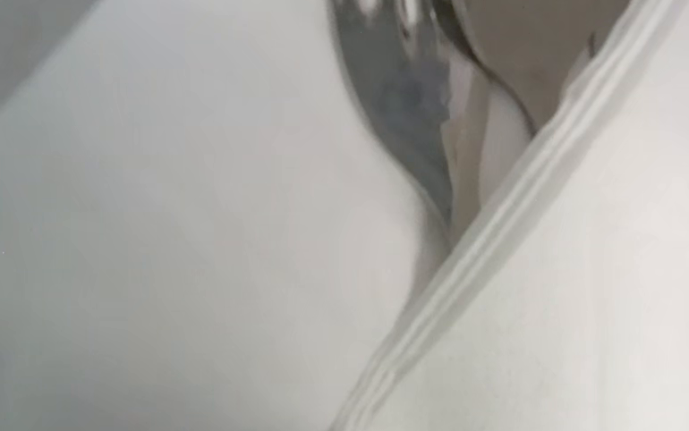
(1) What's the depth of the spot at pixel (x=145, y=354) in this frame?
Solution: 7 centimetres
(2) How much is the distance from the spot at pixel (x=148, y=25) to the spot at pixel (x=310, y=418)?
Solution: 5 centimetres
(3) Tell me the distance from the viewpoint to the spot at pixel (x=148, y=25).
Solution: 6 centimetres
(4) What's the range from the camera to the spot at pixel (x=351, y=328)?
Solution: 8 centimetres
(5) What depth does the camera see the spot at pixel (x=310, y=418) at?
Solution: 8 centimetres
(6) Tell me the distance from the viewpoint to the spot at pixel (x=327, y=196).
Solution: 8 centimetres
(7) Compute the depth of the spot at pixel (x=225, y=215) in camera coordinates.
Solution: 7 centimetres
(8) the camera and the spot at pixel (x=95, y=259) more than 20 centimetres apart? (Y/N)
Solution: N
